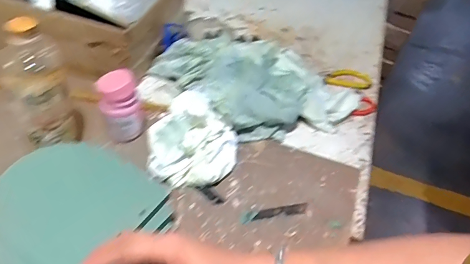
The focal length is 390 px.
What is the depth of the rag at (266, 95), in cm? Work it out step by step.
Edges: (185, 39), (328, 132)
Real size ≈ 30.9 cm
Size in the image = √((328 - 185)² + (132 - 39)²) = 171 px
Depth = focal length · real size / size in the image = 390 · 30.9 / 171 = 70.5 cm
